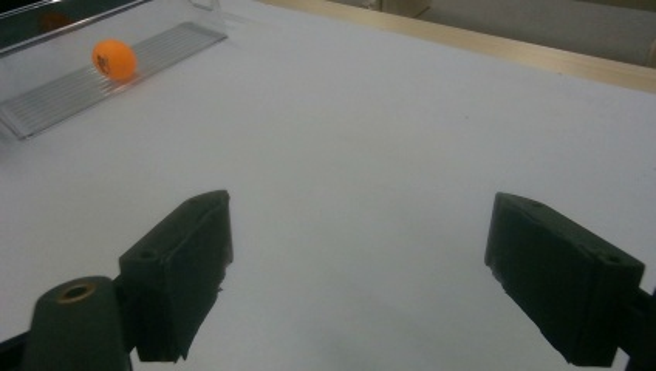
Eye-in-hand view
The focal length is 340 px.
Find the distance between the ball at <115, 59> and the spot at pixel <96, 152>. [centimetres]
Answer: ~11.0 centimetres
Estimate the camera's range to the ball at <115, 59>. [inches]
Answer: ~13.3 inches
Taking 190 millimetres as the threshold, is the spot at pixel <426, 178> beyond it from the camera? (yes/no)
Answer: yes
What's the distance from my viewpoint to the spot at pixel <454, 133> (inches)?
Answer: ~11.0 inches
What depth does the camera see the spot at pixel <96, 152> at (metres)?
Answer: ~0.292 metres
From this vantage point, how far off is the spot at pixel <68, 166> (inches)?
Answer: ~11.1 inches
